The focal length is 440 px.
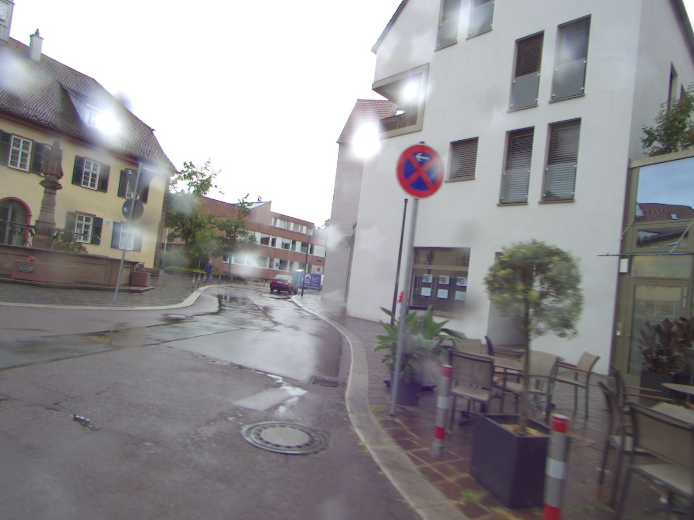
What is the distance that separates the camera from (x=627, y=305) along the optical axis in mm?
10968

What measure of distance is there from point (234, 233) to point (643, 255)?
4161 centimetres

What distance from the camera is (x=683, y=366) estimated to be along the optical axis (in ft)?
28.4

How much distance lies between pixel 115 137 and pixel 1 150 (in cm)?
696

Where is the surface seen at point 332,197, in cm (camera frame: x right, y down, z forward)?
(-104, -425, 3110)

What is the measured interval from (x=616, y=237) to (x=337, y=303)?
1672 centimetres

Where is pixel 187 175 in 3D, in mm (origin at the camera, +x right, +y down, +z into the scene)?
(-14234, -7237, 39224)

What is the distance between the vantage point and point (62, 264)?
1331 cm

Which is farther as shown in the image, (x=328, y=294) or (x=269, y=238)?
(x=269, y=238)

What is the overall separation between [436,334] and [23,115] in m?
25.2

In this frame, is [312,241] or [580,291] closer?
[580,291]

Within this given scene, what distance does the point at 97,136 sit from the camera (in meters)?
25.6

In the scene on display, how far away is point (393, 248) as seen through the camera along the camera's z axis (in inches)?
660

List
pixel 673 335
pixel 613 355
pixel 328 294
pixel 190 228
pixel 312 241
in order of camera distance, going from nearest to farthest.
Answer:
pixel 673 335 → pixel 613 355 → pixel 328 294 → pixel 190 228 → pixel 312 241

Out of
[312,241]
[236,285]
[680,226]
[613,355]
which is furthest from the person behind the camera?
[312,241]

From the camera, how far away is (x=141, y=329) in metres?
8.62

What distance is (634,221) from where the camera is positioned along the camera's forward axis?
11087mm

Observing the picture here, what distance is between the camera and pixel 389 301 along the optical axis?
54.5 ft

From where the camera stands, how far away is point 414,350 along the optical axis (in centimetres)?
526

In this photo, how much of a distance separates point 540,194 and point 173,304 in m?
11.6

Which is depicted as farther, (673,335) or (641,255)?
(641,255)

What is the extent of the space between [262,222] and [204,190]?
90.2 feet

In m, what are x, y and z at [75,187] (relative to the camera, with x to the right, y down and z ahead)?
(-15.22, -3.89, 24.62)
